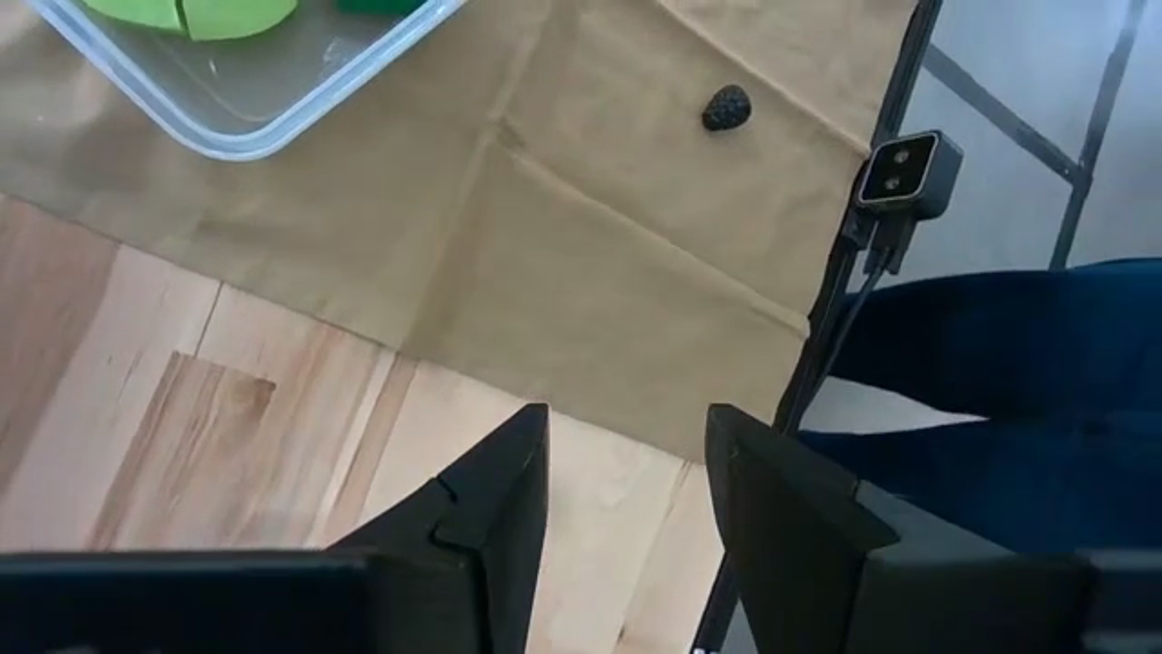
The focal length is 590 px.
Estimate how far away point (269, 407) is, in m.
0.268
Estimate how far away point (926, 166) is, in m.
0.341
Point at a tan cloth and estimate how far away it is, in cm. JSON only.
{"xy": [511, 218], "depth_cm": 30.3}
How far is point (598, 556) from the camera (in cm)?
33.3
